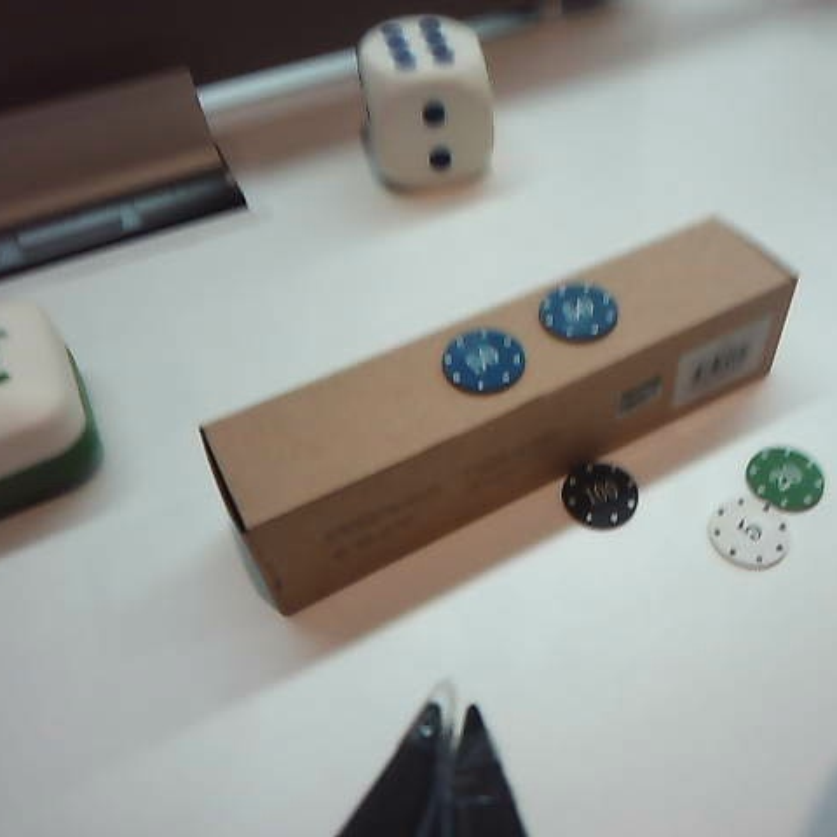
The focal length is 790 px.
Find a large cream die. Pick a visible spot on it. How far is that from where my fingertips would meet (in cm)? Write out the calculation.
Where the fingertips would meet: at (448, 737), depth ≈ 9.5 cm
Large cream die: at (421, 103), depth ≈ 51.4 cm
Forward = object depth − fingertip depth = 51.4 − 9.5 = 41.9 cm
Right of the fingertips ≈ -5.9 cm
Down from the fingertips ≈ -24.3 cm
Total distance = √(forward² + right² + down²) = √(41.9² + (-5.9)² + (-24.3)²) = 48.8 cm
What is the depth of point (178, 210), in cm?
55.3
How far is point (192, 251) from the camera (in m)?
0.525
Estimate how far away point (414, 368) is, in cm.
36.5
